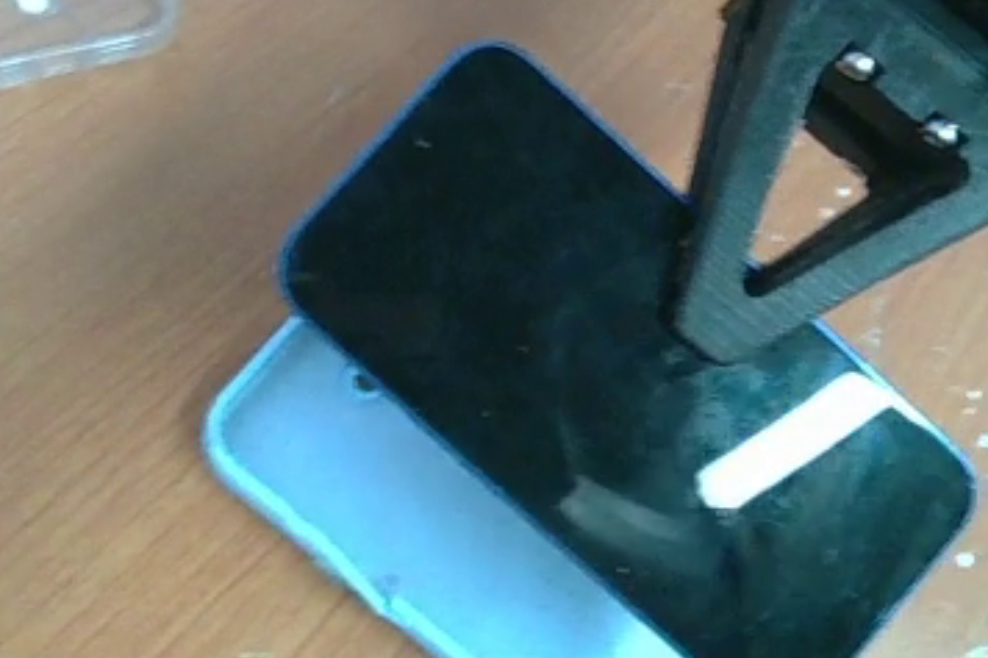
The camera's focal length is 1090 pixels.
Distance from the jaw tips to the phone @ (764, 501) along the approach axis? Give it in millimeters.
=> 108 mm.
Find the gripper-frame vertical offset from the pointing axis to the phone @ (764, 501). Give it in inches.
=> Down by 3.0 in.
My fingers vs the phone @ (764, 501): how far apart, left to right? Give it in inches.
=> Right by 2.4 in.
